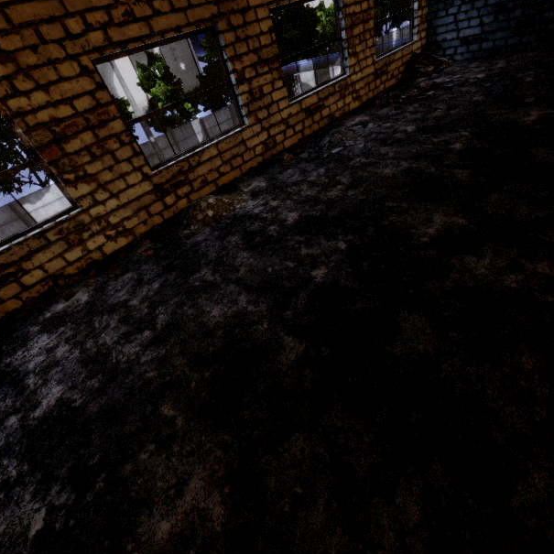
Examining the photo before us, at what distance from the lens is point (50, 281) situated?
597 centimetres

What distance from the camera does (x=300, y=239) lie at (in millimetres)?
4938

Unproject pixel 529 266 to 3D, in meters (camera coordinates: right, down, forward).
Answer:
(2.88, -0.12, 3.27)

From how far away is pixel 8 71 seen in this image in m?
4.64

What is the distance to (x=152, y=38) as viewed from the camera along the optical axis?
5.70 meters

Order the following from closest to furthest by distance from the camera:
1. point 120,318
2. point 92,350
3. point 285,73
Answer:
1. point 92,350
2. point 120,318
3. point 285,73

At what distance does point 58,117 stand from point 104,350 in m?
4.23

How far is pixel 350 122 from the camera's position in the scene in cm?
914

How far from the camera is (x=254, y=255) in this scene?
4.94m

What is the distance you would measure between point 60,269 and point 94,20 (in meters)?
4.57

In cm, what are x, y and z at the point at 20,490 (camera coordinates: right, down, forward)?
(-251, 209, 297)

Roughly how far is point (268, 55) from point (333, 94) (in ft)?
9.27

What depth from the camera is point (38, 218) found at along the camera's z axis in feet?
63.7

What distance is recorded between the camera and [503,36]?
33.2ft

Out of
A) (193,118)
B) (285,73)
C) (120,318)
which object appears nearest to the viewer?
(120,318)

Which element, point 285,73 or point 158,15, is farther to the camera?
point 285,73

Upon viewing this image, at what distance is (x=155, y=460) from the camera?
282 centimetres

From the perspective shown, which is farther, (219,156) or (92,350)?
(219,156)

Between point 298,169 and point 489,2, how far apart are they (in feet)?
32.9

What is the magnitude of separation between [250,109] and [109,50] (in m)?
3.27

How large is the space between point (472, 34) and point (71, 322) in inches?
615

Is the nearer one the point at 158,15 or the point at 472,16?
the point at 158,15

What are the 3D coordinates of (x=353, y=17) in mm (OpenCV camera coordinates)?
(2352, -8001, 8832)
